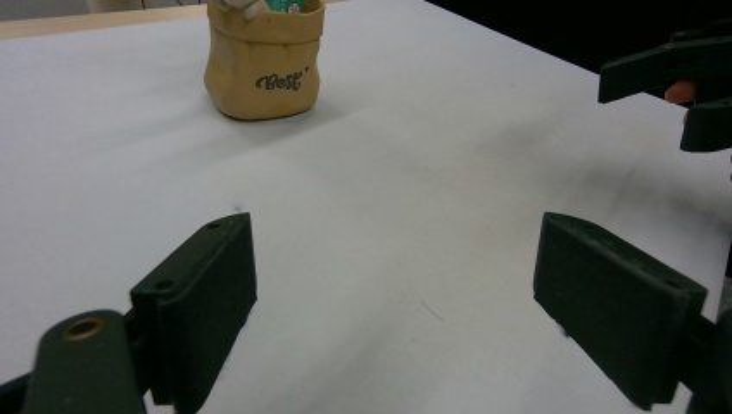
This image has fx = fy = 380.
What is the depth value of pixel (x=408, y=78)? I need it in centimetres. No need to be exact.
38 centimetres
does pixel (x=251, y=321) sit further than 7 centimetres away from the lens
Yes
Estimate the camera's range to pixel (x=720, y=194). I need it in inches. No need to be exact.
13 inches
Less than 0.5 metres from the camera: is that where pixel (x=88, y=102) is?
Yes
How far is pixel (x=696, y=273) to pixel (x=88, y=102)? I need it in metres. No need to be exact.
0.42 metres
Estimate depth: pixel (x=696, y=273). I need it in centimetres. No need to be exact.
24 centimetres
